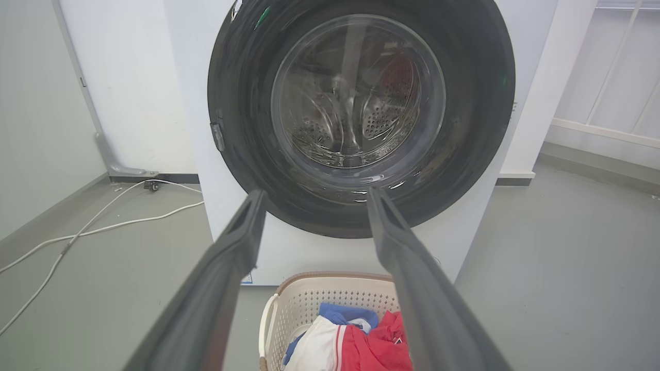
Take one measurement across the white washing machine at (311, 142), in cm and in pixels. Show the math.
Physical size ≈ 59.0 cm
Endpoints: (193, 142), (509, 142)
Apparent size = 509 - 193 = 316 px
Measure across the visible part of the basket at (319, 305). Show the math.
Physical size ≈ 26.7 cm
Endpoints: (259, 337), (380, 275)
Apparent size = √((380 - 259)² + (337 - 275)²) = 136 px
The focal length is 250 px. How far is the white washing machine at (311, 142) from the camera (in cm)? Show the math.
Depth = focal length × physical size / apparent size = 250 × 59.0 / 316 = 46.7 cm
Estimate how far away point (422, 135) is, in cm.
49.3
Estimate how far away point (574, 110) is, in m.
1.39
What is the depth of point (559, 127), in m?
1.48
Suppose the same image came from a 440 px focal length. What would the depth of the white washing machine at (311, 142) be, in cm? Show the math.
Depth = focal length × physical size / apparent size = 440 × 59.0 / 316 = 82.2 cm
